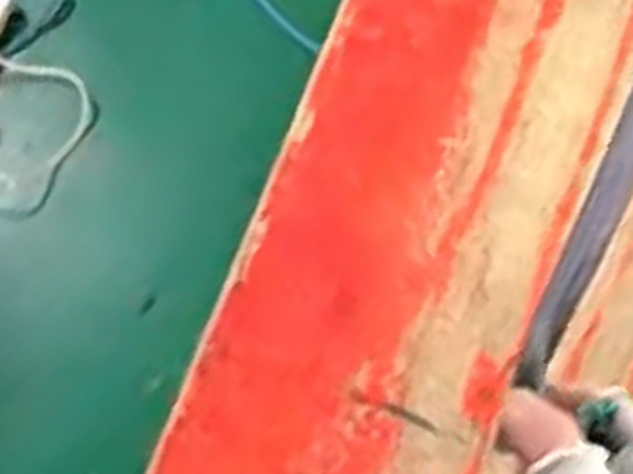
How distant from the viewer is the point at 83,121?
72.63 inches

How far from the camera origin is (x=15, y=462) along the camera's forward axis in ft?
5.478

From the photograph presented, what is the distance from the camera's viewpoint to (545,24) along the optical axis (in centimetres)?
100.1

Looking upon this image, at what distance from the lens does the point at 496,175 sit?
0.950 meters

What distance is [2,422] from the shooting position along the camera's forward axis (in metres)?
1.687

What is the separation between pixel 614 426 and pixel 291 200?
432 millimetres

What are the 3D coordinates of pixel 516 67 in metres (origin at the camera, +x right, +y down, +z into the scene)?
(0.154, -0.131, 0.984)

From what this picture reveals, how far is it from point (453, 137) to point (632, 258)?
0.159m

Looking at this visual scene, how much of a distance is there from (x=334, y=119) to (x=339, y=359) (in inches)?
7.11

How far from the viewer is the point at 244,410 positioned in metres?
0.878

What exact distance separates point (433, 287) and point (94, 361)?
0.900m

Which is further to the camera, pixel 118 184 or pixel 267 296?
pixel 118 184

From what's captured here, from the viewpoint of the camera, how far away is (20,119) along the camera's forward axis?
1837 mm

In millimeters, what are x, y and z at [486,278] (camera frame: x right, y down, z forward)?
(120, 29, 914)

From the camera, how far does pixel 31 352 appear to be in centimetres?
172.5

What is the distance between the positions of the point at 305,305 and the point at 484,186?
0.164 m

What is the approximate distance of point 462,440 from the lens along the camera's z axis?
2.828ft

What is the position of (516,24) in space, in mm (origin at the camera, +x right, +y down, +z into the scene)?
(157, -167, 1002)

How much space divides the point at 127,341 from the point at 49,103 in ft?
1.207
